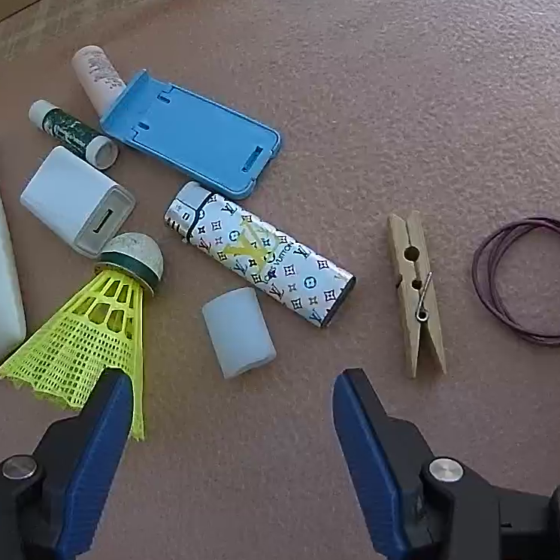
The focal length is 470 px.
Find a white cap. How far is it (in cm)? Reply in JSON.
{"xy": [238, 332], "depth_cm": 16.6}
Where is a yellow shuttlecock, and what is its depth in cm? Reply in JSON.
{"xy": [86, 340], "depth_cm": 15.0}
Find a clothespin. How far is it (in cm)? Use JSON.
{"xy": [417, 298], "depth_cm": 14.9}
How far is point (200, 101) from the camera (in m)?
0.203
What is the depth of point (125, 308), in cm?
16.7
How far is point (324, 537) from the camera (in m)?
0.144
